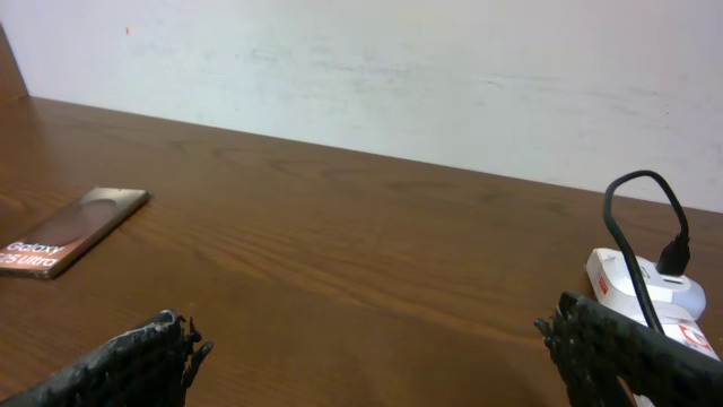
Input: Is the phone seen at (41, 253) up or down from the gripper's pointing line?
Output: down
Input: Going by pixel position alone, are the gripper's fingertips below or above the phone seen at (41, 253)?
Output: below
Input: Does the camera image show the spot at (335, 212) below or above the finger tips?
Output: above
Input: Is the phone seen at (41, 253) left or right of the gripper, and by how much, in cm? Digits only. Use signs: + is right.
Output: -30.9
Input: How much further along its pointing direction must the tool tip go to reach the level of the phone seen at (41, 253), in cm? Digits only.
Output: 22.5
